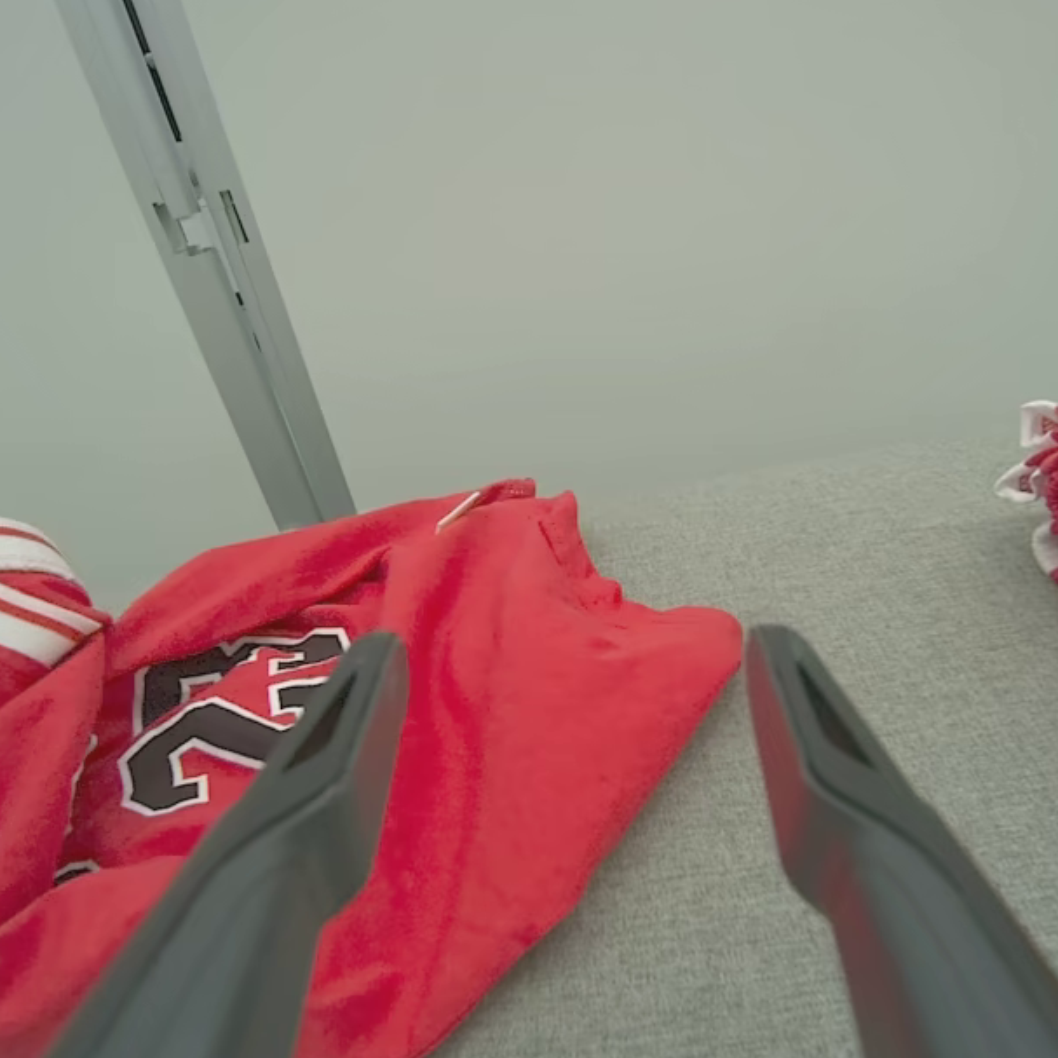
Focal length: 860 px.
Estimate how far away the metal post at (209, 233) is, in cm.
64.5
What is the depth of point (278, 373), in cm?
66.8
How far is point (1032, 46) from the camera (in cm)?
54.7
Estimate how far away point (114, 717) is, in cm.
27.5
